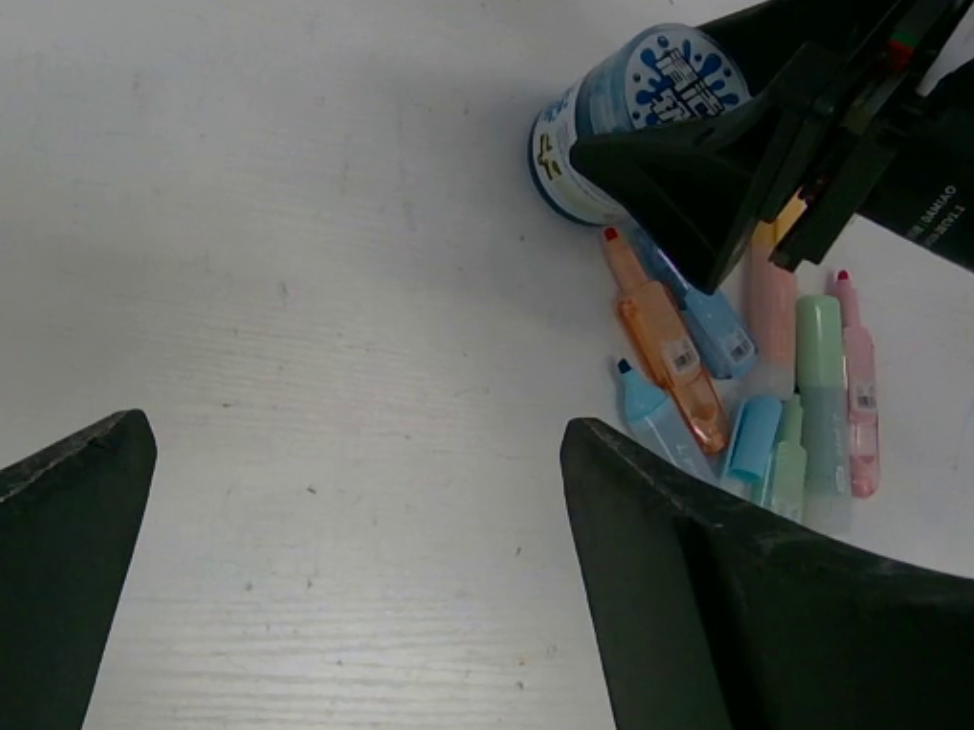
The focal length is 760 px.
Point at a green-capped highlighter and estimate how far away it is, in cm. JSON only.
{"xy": [781, 489], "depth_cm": 35.8}
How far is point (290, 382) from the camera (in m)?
0.298
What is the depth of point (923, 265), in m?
0.421
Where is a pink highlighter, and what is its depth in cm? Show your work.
Position in the image: (858, 342)
Edges: (850, 279), (869, 495)
Size in pixels = sqrt((869 - 850)**2 + (495 - 279)**2) = 217 px
Physical size ~ 11.2 cm
Distance from the camera = focal length * physical size / size in pixels = 760 * 11.2 / 217 = 39.2 cm
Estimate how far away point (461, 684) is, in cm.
30.5
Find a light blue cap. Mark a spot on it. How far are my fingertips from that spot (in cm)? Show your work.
Where the fingertips would meet: pixel (353, 432), depth ~ 14.9 cm
Light blue cap: pixel (760, 416), depth ~ 35.0 cm
Ahead = object depth - fingertip depth = 35.0 - 14.9 = 20.1 cm
Right of the fingertips ~ 18.3 cm
Down from the fingertips ~ 1.5 cm
Straight-line distance = sqrt(ahead**2 + right**2 + down**2) = sqrt(20.1**2 + 18.3**2 + 1.5**2) = 27.2 cm
